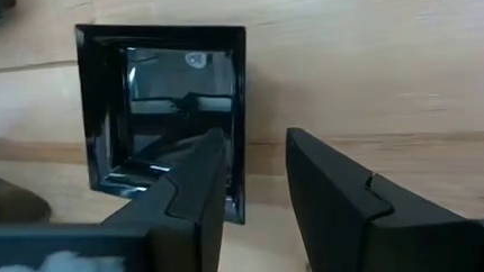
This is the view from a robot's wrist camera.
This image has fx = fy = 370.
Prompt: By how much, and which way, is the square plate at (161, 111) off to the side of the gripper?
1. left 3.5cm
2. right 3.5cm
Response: 1

